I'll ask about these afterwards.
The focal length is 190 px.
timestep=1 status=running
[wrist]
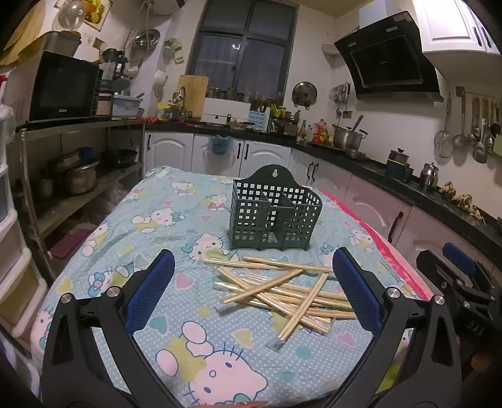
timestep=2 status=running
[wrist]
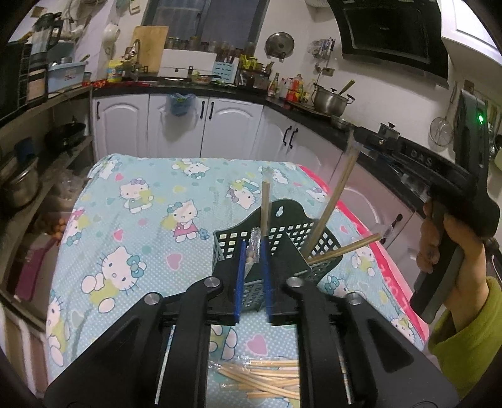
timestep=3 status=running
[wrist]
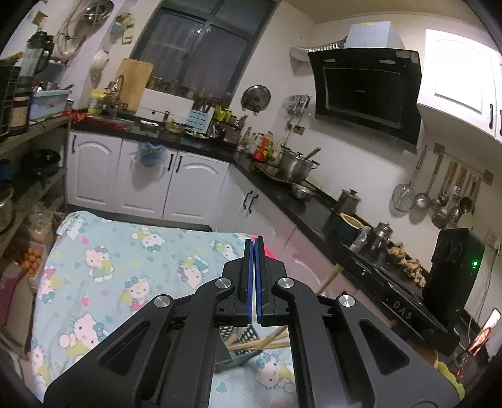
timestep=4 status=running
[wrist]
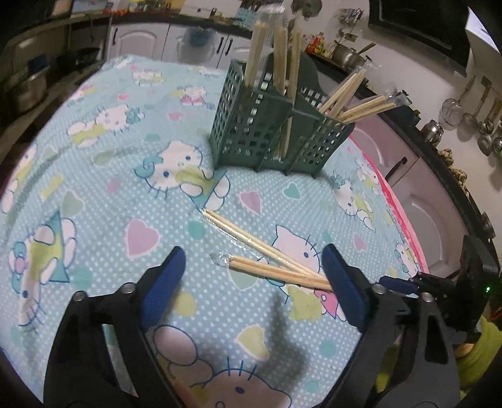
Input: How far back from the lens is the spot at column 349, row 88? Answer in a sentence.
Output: The spot at column 349, row 88 lies at roughly 233 millimeters from the camera.
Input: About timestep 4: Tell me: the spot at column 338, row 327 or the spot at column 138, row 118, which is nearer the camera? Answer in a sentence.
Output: Between the spot at column 338, row 327 and the spot at column 138, row 118, the one closer to the camera is the spot at column 338, row 327.
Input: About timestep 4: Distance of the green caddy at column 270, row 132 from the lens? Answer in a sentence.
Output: As far as I can tell, the green caddy at column 270, row 132 is 218 millimeters from the camera.
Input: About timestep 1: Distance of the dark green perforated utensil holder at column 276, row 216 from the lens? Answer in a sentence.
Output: Along the camera's viewing axis, the dark green perforated utensil holder at column 276, row 216 is 380 millimeters out.
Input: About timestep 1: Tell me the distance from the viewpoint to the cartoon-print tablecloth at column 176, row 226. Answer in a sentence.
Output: The cartoon-print tablecloth at column 176, row 226 has a depth from the camera of 407 millimeters.
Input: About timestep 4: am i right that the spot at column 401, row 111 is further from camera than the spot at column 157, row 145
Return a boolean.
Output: True
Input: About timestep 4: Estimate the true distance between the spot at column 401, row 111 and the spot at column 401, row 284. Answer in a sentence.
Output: The distance separating the spot at column 401, row 111 and the spot at column 401, row 284 is roughly 735 millimeters.
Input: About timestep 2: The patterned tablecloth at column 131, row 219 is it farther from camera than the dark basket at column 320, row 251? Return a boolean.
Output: True
